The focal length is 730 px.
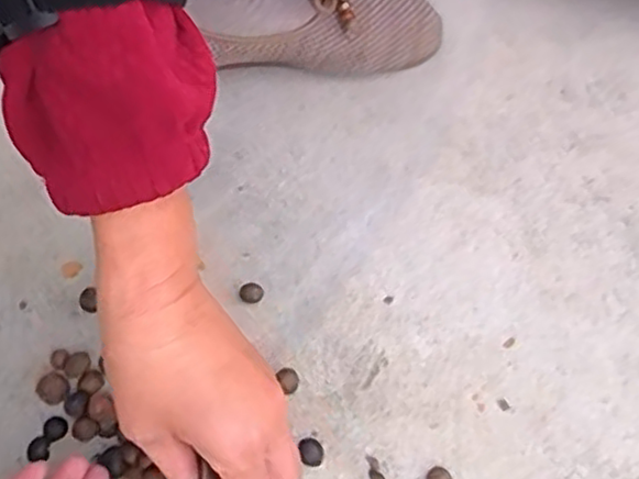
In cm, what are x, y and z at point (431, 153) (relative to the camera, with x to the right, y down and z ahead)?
(7.7, -6.0, 51.1)

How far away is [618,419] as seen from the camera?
429 millimetres

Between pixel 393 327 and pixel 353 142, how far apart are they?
0.14 metres

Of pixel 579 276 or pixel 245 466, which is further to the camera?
pixel 579 276

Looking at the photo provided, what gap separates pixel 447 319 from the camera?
0.46 meters

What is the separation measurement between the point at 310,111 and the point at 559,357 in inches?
9.33

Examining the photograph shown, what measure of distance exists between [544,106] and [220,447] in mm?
352

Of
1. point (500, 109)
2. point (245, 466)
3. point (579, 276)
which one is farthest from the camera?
point (500, 109)

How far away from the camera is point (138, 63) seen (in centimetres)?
26.8

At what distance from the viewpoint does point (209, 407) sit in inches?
12.43

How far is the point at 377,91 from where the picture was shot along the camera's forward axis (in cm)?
53.7

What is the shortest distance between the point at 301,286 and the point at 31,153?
21.3cm

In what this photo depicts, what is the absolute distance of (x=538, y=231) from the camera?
482mm

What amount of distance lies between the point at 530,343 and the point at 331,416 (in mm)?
127

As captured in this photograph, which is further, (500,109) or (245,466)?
(500,109)

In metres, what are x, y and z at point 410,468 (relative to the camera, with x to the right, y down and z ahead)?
(0.050, 0.126, 0.418)

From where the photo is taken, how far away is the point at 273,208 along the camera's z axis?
1.622 ft

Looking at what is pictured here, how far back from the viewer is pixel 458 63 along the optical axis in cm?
55.1

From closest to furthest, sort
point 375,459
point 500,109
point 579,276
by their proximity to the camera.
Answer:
point 375,459, point 579,276, point 500,109

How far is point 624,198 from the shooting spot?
49.5 centimetres

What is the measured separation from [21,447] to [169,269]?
0.623ft

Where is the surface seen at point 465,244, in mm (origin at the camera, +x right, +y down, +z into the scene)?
(93, 3, 481)

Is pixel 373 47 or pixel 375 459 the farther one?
pixel 373 47
